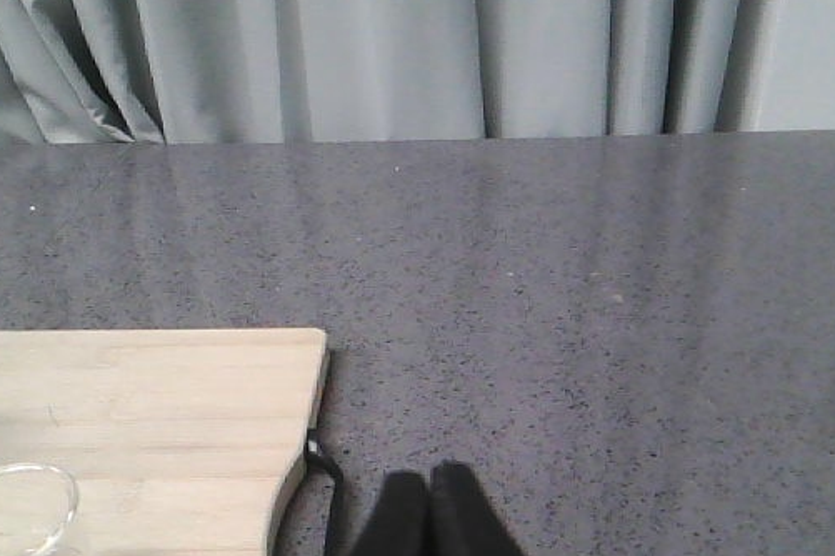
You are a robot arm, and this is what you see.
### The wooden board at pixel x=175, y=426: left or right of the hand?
left

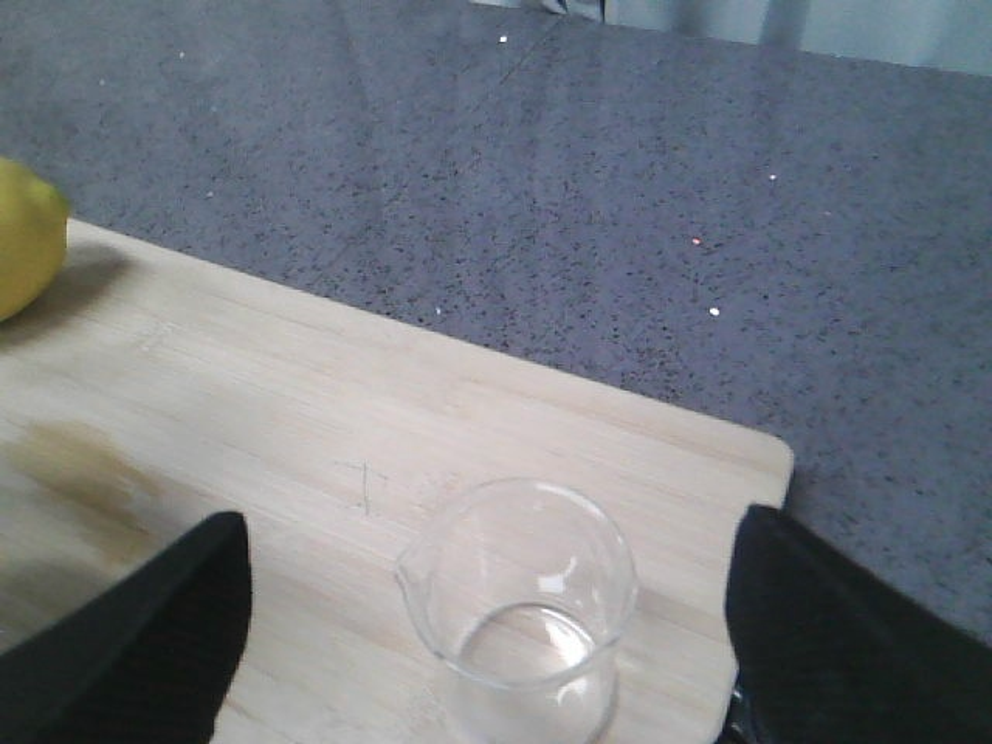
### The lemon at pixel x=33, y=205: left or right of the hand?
left

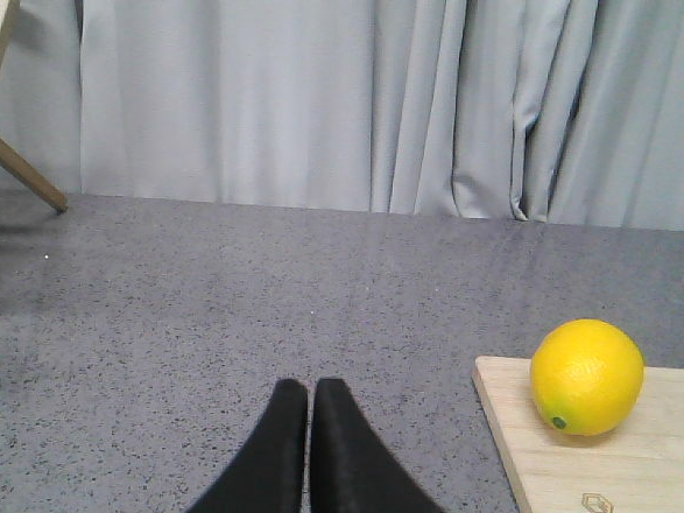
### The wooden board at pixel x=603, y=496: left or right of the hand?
right

